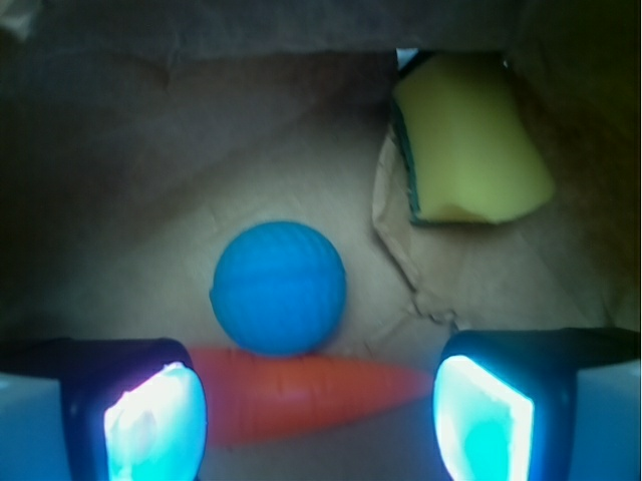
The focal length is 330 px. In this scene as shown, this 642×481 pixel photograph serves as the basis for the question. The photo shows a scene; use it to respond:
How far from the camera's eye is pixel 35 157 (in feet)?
0.269

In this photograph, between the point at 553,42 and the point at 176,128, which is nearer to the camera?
the point at 553,42

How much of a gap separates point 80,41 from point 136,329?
3.40 inches

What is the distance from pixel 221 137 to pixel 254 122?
1.3 cm

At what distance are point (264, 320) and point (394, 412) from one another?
0.063m

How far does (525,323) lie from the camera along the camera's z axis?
0.122m

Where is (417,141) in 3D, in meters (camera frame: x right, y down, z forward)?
(0.036, -0.033, 0.104)

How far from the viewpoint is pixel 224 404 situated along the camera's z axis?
0.096 metres

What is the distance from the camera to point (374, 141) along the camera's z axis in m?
0.129

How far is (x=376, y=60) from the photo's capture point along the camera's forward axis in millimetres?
119

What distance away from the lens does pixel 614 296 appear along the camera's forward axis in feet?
0.387

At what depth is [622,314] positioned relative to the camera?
11.6 cm

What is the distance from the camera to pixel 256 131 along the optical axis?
0.119 meters

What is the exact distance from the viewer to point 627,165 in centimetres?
9.4

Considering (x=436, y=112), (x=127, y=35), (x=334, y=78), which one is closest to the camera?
(x=127, y=35)

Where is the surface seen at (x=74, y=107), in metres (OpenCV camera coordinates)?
(-0.059, -0.035, 0.080)

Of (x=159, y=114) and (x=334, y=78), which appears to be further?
(x=334, y=78)

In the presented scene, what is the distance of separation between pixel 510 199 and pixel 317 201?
0.209ft

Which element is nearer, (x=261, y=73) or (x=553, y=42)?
(x=553, y=42)

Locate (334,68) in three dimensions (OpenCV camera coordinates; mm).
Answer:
(11, -64, 117)

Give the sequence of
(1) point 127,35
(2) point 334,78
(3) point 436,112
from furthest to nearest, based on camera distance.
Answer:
(2) point 334,78
(3) point 436,112
(1) point 127,35

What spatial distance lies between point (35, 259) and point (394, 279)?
0.122 metres

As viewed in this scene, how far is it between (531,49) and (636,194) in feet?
0.212
